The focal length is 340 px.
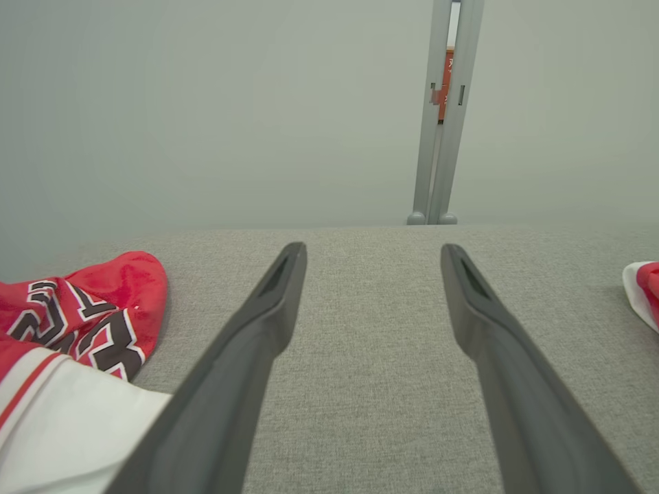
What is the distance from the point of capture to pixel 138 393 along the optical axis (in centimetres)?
21.1

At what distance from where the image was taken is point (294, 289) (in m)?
0.092

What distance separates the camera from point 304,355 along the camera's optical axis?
0.785ft

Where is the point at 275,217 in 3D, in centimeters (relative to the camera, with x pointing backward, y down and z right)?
(-71.9, -6.4, -11.1)

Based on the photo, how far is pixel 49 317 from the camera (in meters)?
0.245

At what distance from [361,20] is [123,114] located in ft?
1.463

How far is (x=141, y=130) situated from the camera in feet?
2.067

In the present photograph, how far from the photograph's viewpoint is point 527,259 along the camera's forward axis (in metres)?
0.328

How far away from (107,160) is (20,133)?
15.3cm

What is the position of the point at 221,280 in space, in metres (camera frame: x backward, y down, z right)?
(-0.318, 0.031, -0.098)

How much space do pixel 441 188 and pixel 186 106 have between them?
19.93 inches

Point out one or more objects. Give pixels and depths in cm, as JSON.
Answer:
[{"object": "jersey", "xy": [27, 328], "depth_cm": 22.3}, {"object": "metal post", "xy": [432, 109], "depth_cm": 59.7}]

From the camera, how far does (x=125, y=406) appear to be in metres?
0.202

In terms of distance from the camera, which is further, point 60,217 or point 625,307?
point 60,217

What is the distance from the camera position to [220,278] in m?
0.322

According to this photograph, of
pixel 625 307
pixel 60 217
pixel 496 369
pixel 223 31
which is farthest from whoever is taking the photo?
pixel 60 217

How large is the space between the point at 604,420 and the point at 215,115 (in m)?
0.661

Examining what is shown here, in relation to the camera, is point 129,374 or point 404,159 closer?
point 129,374
